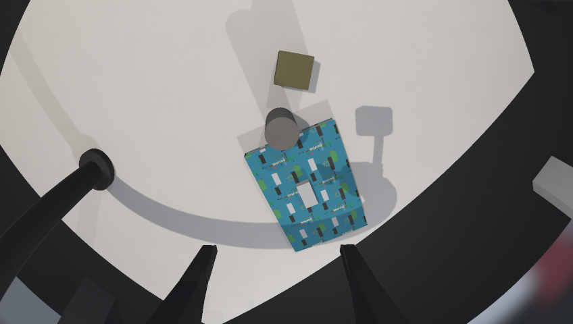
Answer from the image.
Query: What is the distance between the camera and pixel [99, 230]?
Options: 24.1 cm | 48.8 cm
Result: 48.8 cm
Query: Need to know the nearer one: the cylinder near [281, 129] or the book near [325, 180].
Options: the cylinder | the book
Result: the cylinder
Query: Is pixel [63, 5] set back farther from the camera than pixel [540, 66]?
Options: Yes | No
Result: No
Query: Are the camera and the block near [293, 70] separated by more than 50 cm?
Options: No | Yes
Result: No
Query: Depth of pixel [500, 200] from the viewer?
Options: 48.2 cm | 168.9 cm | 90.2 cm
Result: 168.9 cm
